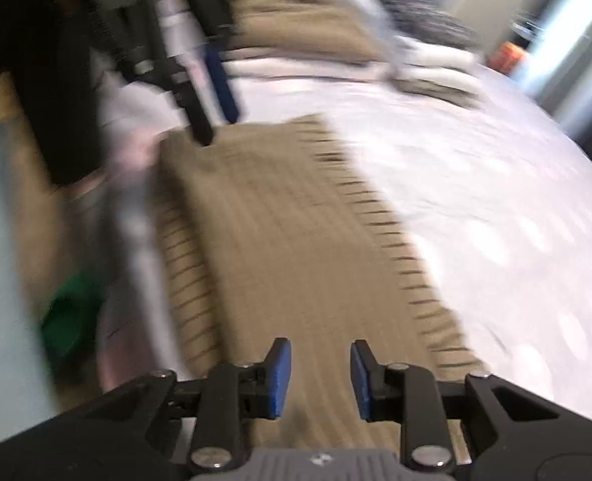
i need the depth for the spot at (570,342)
Use mm. No need to be exact.
Answer: 376
i need the depth for the spot at (444,151)
Use mm. No need to be exact.
Answer: 548
i need the depth for the spot at (542,12)
Use mm. No need to be exact.
Answer: 2352
i need the depth for the spot at (546,136)
Use mm. No need to be exact.
Answer: 965
